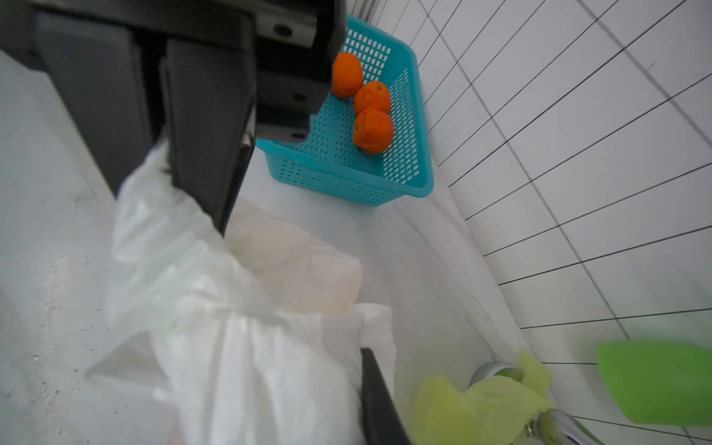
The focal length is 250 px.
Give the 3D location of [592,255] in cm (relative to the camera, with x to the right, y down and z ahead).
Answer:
(35.6, 4.4, 35.8)

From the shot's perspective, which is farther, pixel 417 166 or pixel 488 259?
pixel 488 259

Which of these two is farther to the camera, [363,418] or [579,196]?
[579,196]

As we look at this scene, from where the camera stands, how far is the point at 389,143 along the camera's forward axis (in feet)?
1.466

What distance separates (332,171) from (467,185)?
13.30 inches

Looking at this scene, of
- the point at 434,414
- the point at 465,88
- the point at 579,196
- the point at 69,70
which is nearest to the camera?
the point at 69,70

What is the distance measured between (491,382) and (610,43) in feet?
1.370

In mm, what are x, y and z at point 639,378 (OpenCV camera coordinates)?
(322, 160, 273)

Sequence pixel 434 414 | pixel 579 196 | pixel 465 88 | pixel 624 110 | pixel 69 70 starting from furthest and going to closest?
pixel 465 88 → pixel 579 196 → pixel 624 110 → pixel 434 414 → pixel 69 70

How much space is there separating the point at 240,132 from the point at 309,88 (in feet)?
0.131

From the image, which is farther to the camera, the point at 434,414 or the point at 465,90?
the point at 465,90

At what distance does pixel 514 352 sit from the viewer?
41.8 cm

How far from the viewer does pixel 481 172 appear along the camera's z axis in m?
0.485

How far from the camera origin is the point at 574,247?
37.5cm

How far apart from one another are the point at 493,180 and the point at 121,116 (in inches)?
20.72

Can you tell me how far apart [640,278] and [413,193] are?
12.01 inches

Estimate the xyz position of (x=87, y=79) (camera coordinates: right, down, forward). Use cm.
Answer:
(-6.4, -3.3, 6.1)

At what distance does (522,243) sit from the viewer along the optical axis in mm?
437

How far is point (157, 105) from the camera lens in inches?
2.73

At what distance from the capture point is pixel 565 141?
36.7 cm

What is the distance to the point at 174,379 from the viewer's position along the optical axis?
1.98 inches

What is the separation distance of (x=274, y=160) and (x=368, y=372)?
0.298 meters

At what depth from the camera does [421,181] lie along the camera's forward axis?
1.204ft
